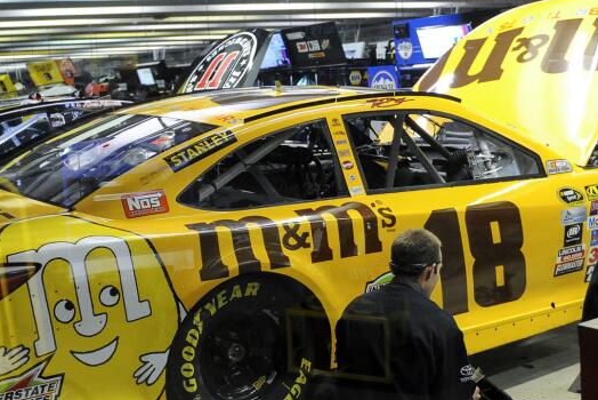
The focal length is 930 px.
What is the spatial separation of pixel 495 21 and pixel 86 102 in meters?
2.27

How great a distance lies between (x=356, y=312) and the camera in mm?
3428

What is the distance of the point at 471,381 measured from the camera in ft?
10.6

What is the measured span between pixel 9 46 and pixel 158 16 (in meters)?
0.57

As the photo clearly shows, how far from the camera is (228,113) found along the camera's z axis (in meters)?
3.54

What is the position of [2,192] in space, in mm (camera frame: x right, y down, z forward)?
(-1031, -25, 3297)

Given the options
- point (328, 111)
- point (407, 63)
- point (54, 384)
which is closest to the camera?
point (54, 384)

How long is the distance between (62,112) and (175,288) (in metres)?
0.87

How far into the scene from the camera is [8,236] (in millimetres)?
2966

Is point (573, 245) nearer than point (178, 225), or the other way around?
point (178, 225)

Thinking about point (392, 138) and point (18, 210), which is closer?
point (18, 210)

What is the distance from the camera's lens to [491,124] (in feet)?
14.1

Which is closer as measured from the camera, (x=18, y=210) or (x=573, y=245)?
(x=18, y=210)

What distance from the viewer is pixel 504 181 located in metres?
4.14

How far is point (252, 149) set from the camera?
11.4 feet

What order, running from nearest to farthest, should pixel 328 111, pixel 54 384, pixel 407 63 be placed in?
pixel 54 384
pixel 328 111
pixel 407 63

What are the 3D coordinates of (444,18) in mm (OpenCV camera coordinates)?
(704, -873, 4523)

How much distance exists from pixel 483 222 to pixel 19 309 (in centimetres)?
194

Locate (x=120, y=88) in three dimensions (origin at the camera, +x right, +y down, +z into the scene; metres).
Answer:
(-0.66, -0.41, 3.51)

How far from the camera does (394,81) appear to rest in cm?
433

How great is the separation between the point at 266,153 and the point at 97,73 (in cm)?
67

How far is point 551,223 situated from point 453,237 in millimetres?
634

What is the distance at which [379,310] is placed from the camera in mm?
3339
